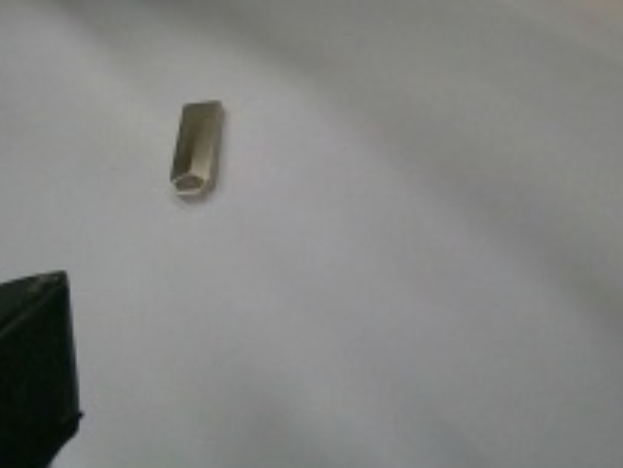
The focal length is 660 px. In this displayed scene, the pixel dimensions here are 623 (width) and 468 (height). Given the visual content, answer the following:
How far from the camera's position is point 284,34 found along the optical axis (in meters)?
0.24

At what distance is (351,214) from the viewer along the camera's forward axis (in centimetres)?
18.3

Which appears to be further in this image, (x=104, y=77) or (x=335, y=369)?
(x=104, y=77)

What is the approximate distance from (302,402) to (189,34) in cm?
15.1

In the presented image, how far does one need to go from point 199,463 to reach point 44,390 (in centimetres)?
7.2

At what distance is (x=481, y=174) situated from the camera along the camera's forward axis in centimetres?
18.4

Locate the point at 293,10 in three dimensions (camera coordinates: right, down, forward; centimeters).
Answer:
(-0.6, -8.2, 24.4)

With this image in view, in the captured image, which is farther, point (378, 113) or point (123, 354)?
point (378, 113)

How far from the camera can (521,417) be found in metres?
0.14

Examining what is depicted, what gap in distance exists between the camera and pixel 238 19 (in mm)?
245

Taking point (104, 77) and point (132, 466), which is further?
point (104, 77)

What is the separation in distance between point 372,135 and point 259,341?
74mm

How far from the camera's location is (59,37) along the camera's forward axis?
0.26 metres

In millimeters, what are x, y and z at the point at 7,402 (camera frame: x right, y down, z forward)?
(-34, 19, 74)

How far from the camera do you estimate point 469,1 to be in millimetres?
233

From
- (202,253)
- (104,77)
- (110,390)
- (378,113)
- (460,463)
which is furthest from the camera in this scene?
(104,77)

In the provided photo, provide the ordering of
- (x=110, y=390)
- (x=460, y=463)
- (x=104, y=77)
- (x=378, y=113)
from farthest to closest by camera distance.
(x=104, y=77), (x=378, y=113), (x=110, y=390), (x=460, y=463)

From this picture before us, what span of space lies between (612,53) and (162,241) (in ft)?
0.49

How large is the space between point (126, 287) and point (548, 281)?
0.11m

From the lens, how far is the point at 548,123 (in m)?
0.19

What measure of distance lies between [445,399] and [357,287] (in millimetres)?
37

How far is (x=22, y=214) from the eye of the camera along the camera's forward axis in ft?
0.66

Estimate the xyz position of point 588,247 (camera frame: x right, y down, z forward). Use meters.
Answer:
(0.070, 0.003, 0.165)
